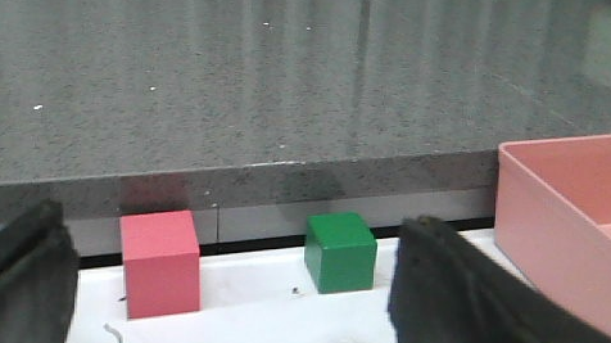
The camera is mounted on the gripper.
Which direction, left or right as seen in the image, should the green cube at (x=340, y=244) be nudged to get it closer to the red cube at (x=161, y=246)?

left

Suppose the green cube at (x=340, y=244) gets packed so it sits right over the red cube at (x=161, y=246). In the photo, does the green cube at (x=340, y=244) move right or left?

left

